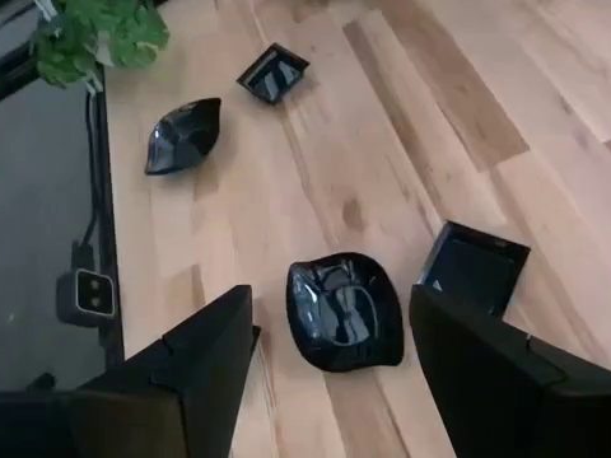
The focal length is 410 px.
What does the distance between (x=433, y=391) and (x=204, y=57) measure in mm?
519

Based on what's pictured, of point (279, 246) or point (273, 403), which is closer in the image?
point (273, 403)

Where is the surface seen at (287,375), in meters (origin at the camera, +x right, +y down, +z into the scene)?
(-0.015, 0.118, 0.331)

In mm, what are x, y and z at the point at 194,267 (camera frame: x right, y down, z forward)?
(-109, 38, 401)

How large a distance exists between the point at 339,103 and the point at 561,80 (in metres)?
0.195

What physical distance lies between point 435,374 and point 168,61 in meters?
0.556

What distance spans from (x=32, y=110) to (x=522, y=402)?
2731 mm

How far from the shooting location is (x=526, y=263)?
0.997ft

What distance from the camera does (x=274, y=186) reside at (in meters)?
0.406

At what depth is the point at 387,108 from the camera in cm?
39.6

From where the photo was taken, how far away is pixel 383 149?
1.248 ft

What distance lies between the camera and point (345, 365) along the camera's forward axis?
0.968 feet

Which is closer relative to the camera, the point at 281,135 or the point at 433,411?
the point at 433,411

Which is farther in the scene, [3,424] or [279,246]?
[279,246]

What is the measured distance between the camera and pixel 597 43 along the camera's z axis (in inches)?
13.74

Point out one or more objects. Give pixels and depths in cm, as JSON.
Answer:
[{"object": "wavy plate", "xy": [344, 312], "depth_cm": 31.0}]

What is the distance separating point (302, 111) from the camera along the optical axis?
43.1 cm

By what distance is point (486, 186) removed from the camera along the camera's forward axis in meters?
0.335
